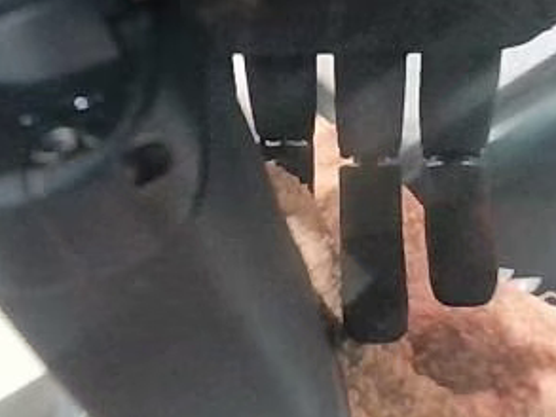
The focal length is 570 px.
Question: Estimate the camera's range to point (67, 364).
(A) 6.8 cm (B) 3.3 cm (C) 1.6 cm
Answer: A

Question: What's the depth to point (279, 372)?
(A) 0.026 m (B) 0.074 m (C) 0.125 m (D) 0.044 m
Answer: B

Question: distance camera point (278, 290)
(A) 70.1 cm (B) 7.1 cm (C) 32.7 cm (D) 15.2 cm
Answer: B

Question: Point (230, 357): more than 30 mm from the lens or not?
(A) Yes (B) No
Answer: A

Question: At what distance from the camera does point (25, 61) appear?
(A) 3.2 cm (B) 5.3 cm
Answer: B

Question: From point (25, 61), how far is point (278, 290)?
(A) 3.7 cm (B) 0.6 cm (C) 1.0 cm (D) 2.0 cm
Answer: A

